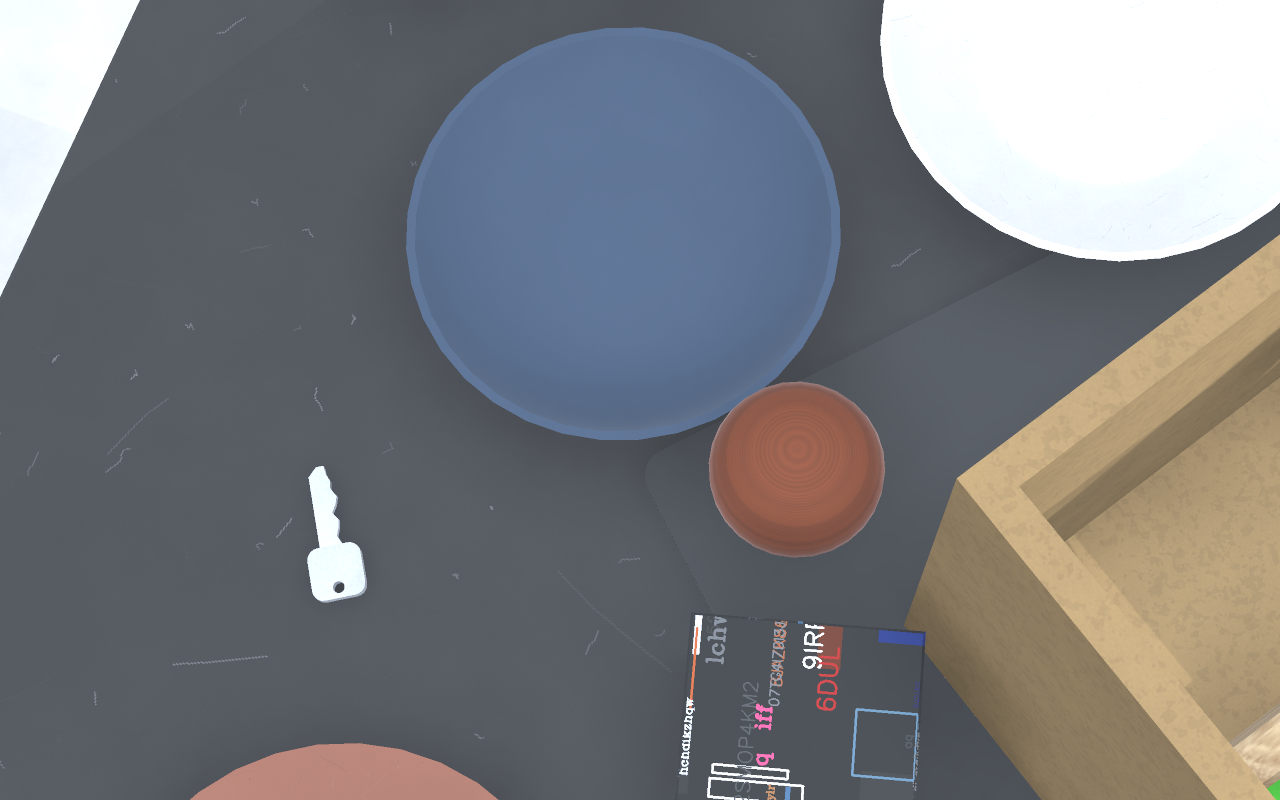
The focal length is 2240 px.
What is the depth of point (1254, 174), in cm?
75.0
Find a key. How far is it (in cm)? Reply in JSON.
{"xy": [332, 551], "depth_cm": 75.1}
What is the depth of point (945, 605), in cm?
64.4
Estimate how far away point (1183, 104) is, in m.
0.772
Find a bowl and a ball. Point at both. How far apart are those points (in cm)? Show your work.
Bowl: pixel (623, 233), depth ≈ 77.4 cm
Ball: pixel (796, 469), depth ≈ 69.4 cm
Gap across the image ≈ 9.6 cm
Depth gap = 77.4 − 69.4 = 8.0 cm
Total distance = √(gap across the image² + depth gap²) = √(9.6² + 8.0²) = 12.5 cm
